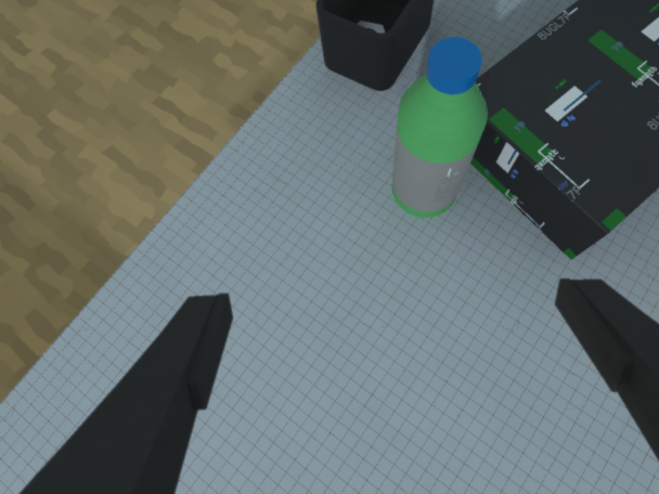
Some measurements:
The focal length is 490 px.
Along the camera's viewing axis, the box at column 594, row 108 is 382 mm out.
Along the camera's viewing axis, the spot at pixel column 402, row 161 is 363 mm out.
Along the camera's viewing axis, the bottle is 308 mm out.
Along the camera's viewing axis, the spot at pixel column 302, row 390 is 393 mm out.
